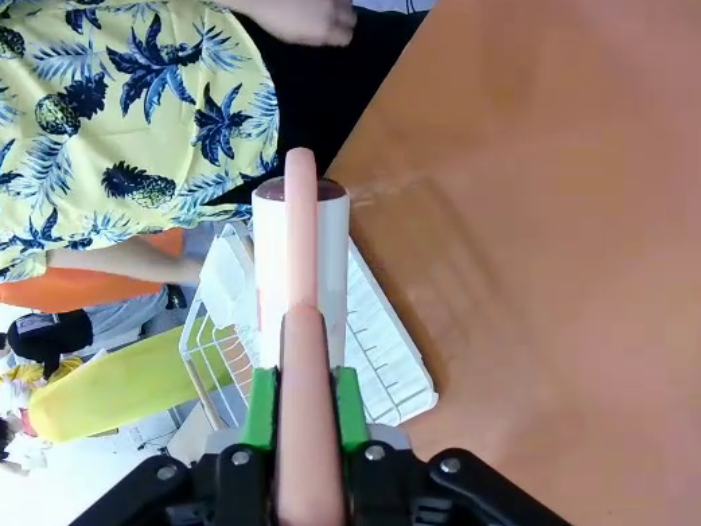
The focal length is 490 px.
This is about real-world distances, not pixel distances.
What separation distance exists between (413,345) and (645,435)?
0.29 m

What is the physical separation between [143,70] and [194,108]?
0.247ft

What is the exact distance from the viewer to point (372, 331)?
0.64m

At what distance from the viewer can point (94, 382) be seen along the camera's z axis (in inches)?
84.66

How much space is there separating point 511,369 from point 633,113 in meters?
0.27

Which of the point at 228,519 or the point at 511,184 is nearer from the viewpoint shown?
the point at 228,519

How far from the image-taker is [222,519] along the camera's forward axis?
0.08 meters

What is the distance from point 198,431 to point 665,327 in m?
2.04

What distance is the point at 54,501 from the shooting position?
3674mm

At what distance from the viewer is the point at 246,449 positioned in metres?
0.10

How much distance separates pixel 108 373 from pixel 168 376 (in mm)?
316

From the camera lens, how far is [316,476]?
101 millimetres

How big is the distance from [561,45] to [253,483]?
386 mm

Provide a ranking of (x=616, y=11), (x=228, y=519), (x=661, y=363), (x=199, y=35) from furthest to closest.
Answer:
1. (x=199, y=35)
2. (x=661, y=363)
3. (x=616, y=11)
4. (x=228, y=519)

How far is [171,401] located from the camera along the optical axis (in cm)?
237.3

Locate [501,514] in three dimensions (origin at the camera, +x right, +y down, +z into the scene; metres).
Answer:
(0.031, 0.051, 0.088)

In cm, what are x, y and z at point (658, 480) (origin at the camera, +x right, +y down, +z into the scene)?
(28.3, 19.5, 35.2)

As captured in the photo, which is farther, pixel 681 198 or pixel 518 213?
pixel 518 213

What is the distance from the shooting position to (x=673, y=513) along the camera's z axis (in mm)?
339

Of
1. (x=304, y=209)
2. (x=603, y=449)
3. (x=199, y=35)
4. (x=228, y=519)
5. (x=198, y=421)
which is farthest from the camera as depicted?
(x=198, y=421)

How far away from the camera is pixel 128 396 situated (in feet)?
7.25

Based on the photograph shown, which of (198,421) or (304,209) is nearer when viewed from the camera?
(304,209)

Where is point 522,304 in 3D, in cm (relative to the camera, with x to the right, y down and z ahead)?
(16.4, 3.9, 44.6)
